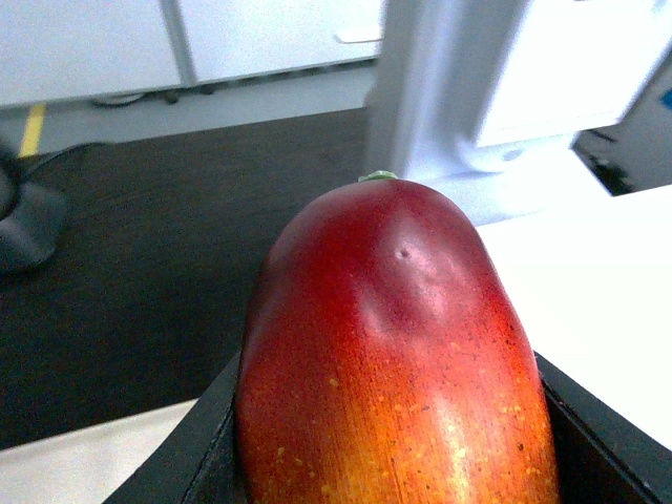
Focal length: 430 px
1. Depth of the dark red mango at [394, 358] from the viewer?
6.9 centimetres
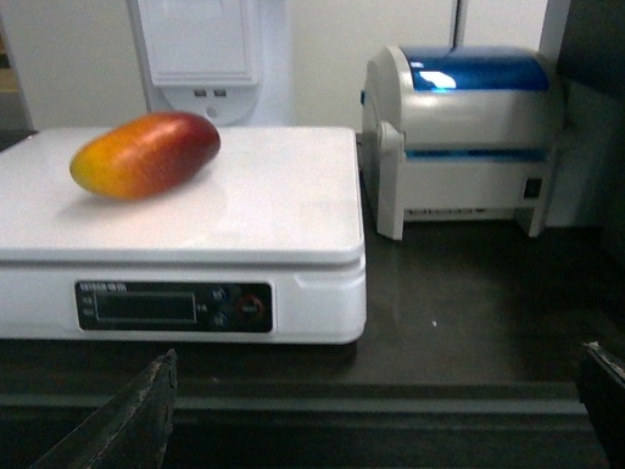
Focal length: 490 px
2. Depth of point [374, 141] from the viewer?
51.7 centimetres
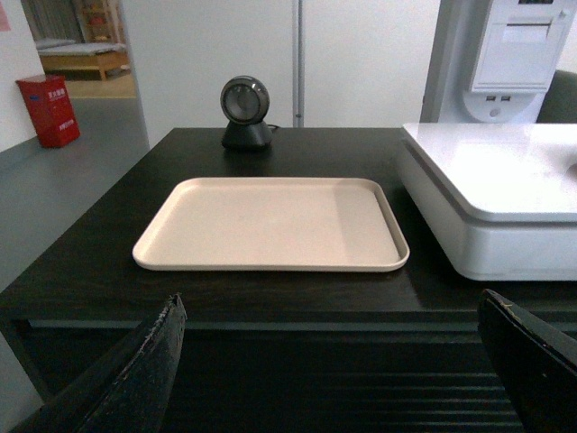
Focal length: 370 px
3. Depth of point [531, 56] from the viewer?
54.3 centimetres
